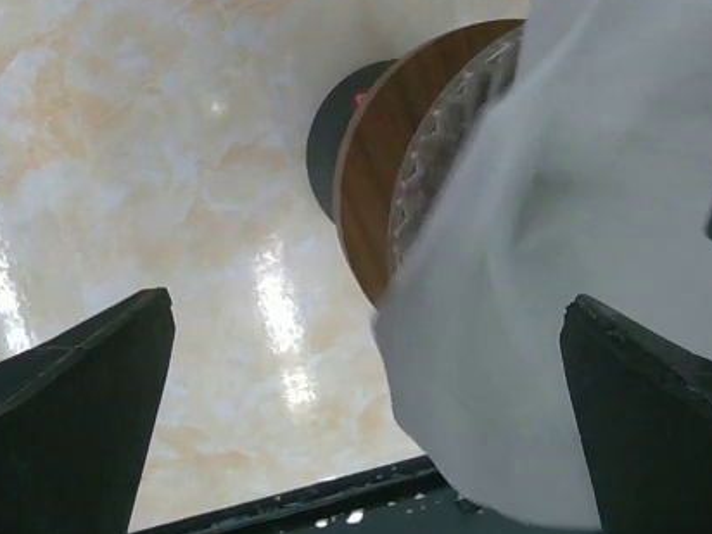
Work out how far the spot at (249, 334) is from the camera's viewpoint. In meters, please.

0.340 meters

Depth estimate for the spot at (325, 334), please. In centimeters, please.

34.7 centimeters

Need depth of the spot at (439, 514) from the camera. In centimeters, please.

38.0 centimeters

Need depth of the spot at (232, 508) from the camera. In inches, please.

14.3 inches

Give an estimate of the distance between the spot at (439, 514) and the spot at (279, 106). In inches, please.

9.3 inches

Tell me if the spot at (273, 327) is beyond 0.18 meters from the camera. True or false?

true

